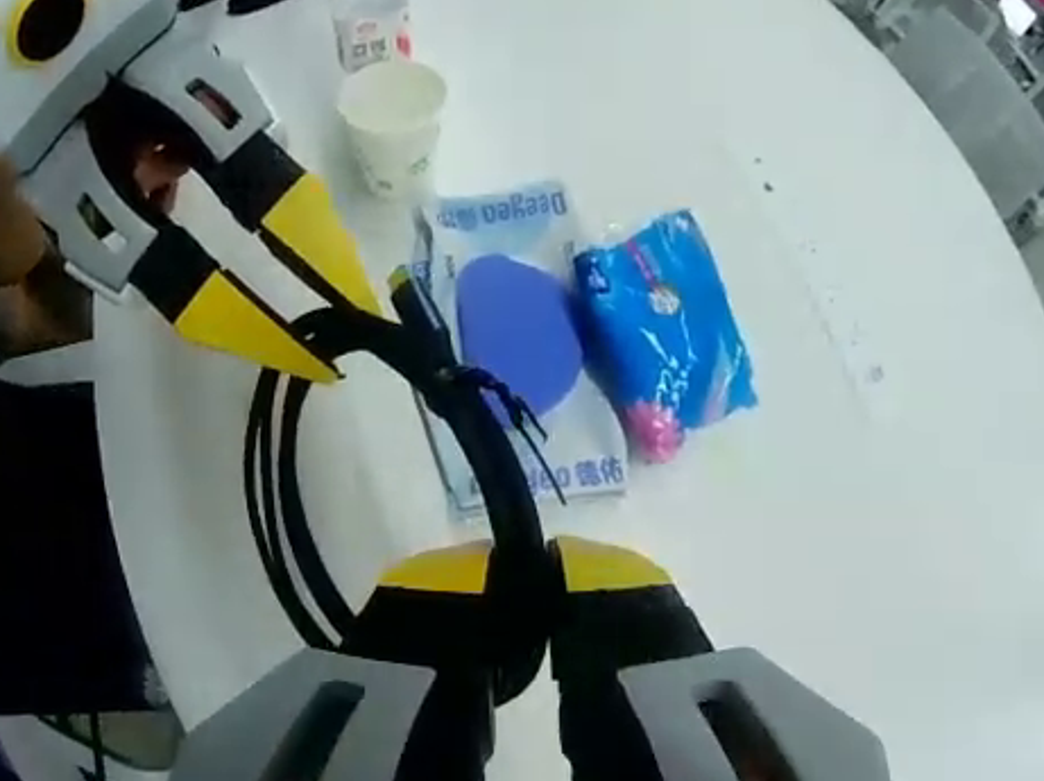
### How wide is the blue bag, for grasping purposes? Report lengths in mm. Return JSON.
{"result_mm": 89}

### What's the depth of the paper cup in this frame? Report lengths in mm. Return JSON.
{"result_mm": 260}

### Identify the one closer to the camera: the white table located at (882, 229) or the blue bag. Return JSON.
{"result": "blue bag"}

